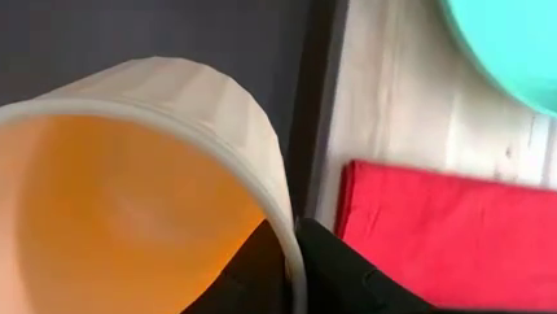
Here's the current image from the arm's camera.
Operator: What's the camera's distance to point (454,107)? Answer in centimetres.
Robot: About 32.7 cm
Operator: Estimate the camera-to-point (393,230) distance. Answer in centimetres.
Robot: About 30.1 cm
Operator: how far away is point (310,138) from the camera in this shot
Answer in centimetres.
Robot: About 27.8 cm
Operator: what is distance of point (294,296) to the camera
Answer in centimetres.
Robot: About 8.1 cm
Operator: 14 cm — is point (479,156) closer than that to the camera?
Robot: No
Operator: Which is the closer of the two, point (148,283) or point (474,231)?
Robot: Point (148,283)
